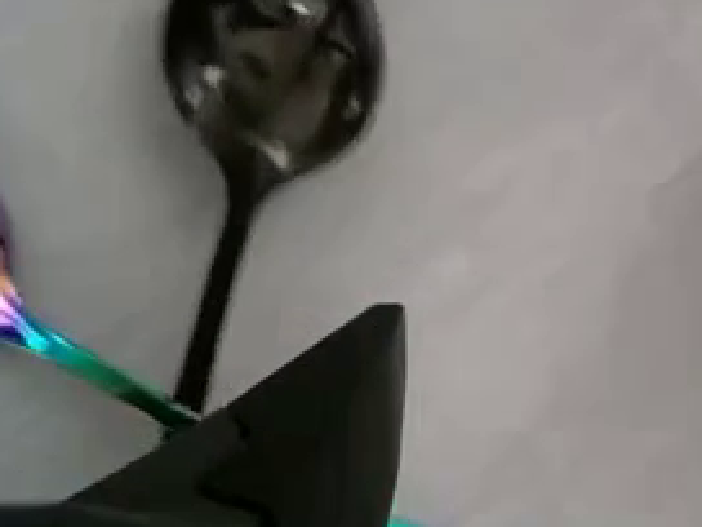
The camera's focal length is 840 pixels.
Could you estimate how far the black spoon located at (x=269, y=50) is from the camera?
a) 16 cm b) 38 cm c) 25 cm d) 59 cm
a
What's the depth to the point at (x=501, y=404)?
a) 36 cm b) 18 cm
b
I need the actual distance from the point at (x=197, y=499) to the black spoon located at (x=269, y=50), not the on-screen one.
a) 11 cm b) 6 cm
a
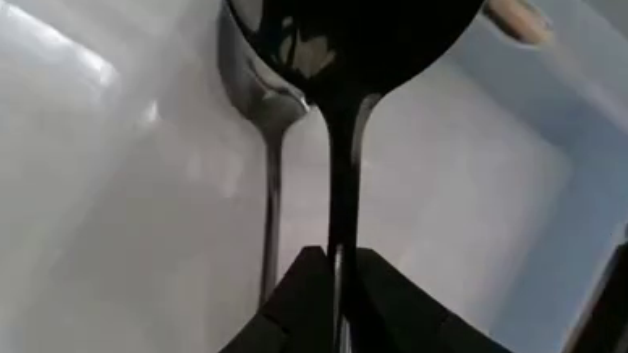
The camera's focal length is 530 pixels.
Could you estimate how far the point at (x=627, y=162) is from the camera?
a) 26 cm b) 13 cm
a
What's the depth to the point at (x=557, y=149)?
a) 87 cm b) 46 cm c) 24 cm d) 164 cm
c
I need the actual distance from the point at (x=39, y=188) to the point at (x=288, y=211), not the on-screen one.
a) 14 cm b) 9 cm
b
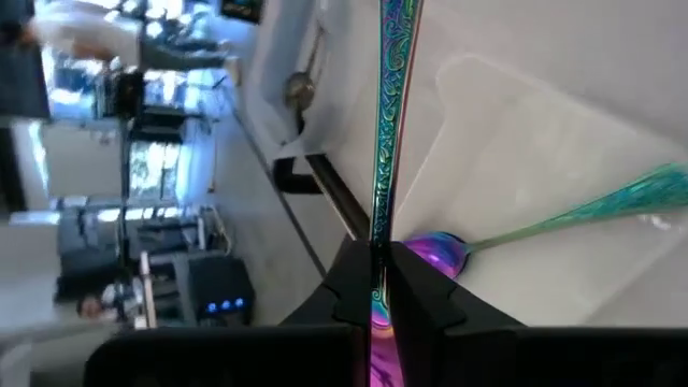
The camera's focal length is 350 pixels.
Could you estimate how far the point at (x=160, y=217) is from the camera?
a) 405 cm b) 213 cm
a
What's the depth to the teal handle located at (x=602, y=210)?
a) 20 cm b) 11 cm
a
I need the actual distance from the teal handle located at (x=602, y=210) to the iridescent spoon located at (x=389, y=108), not the on-screen one.
a) 19 cm b) 14 cm c) 27 cm d) 38 cm
a
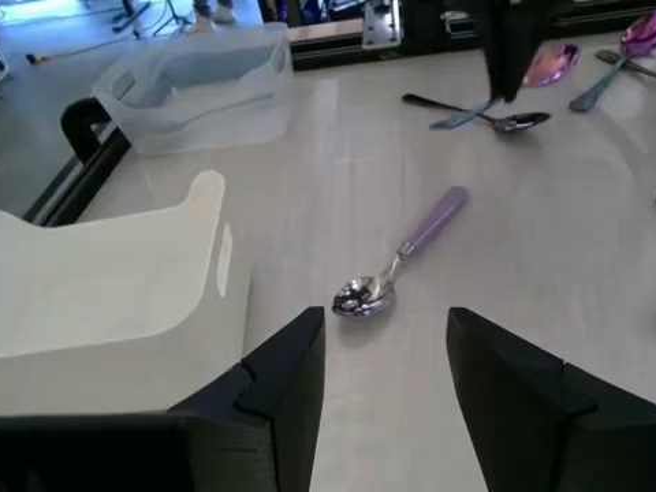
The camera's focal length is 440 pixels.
Could you estimate how far the point at (x=78, y=148) is from the camera?
a) 14 cm b) 29 cm c) 57 cm d) 112 cm
c
What's the depth to the point at (x=41, y=258)?
a) 34 cm b) 68 cm c) 8 cm d) 17 cm
a
I need the actual distance from the silver spoon located at (x=399, y=260) to the point at (x=276, y=29), not the on-screen one.
a) 34 cm b) 17 cm c) 69 cm
a
